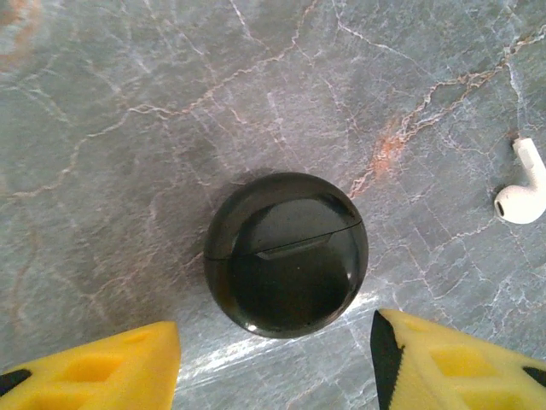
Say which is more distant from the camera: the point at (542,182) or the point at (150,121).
point at (542,182)
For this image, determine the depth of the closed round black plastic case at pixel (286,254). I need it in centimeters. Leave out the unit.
8.7
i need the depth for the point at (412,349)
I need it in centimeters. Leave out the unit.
6.6
